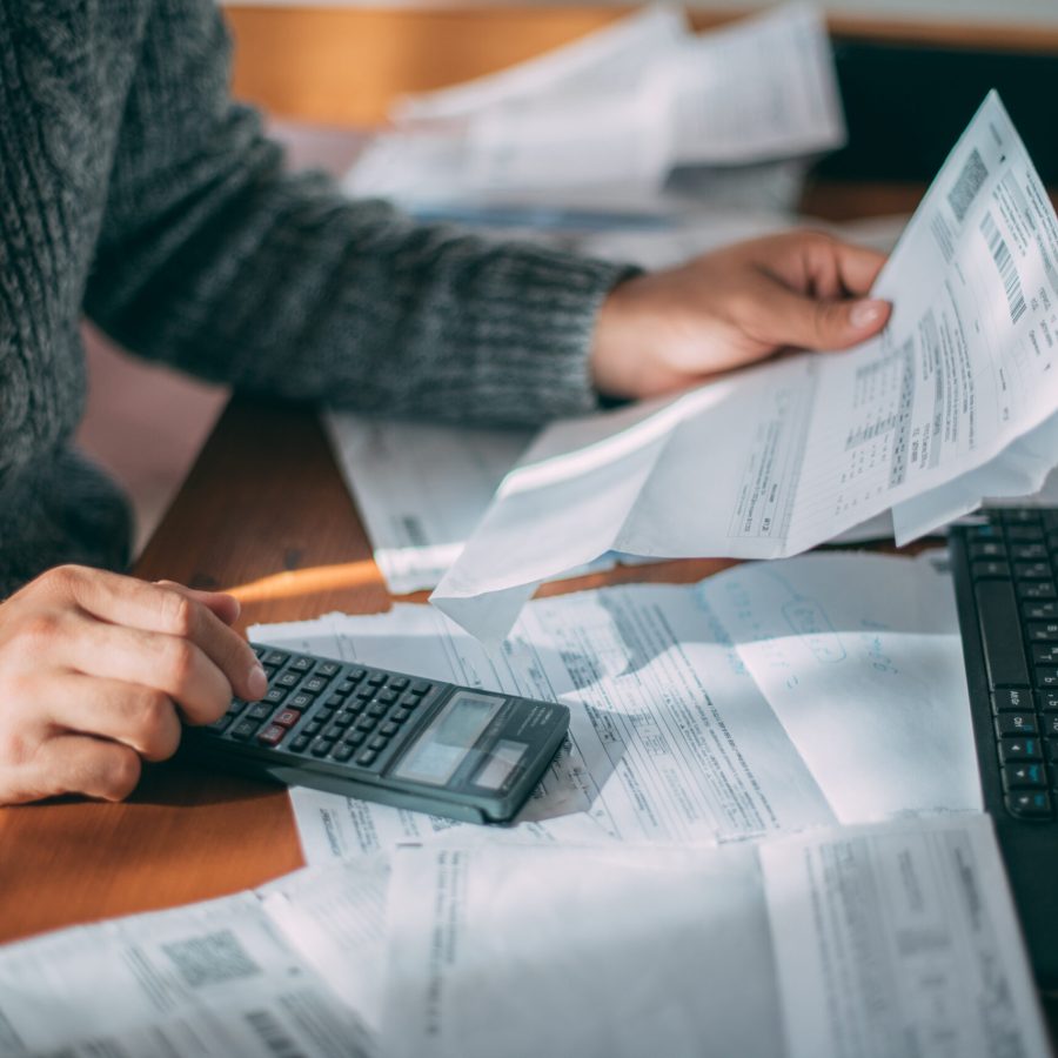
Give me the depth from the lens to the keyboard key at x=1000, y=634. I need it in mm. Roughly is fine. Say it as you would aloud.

Seven hundred thirty-five millimetres

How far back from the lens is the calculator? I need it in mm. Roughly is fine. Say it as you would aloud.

Six hundred eighty-three millimetres

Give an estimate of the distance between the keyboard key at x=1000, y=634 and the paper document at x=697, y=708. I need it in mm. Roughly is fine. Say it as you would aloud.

One hundred twenty-eight millimetres

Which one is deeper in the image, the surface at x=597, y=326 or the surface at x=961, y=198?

The surface at x=597, y=326

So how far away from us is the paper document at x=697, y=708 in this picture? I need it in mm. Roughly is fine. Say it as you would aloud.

Seven hundred eighteen millimetres

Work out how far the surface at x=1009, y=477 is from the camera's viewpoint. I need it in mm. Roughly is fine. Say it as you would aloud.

Six hundred eighty-nine millimetres

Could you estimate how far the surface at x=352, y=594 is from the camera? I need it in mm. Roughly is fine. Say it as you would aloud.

Seven hundred ninety-five millimetres

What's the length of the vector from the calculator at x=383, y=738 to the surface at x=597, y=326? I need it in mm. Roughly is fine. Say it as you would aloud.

Three hundred ten millimetres

